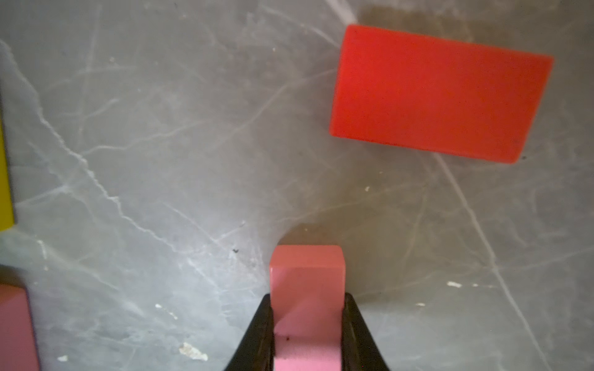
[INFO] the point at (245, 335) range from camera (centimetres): 6.9
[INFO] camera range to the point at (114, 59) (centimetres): 7.6
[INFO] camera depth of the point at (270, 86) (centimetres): 7.8
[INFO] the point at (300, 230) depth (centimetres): 9.1
